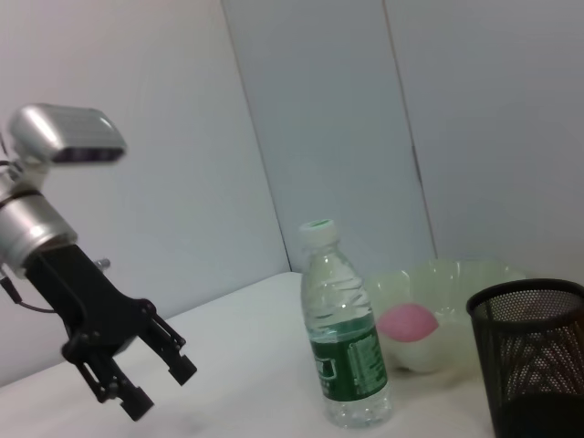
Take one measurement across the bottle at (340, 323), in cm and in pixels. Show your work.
True span ≈ 5.9 cm
Opposite edges: (306, 332), (374, 315)
Apparent span = sqrt((374 - 306)^2 + (332 - 315)^2) = 70 px
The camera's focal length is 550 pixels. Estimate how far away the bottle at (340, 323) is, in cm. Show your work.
Distance = focal length * true span / apparent span = 550 * 5.9 / 70 = 46.4 cm
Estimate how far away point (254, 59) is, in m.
0.939
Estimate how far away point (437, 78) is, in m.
0.624
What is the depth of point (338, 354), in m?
0.460
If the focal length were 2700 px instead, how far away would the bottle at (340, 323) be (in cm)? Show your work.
Distance = focal length * true span / apparent span = 2700 * 5.9 / 70 = 227.6 cm
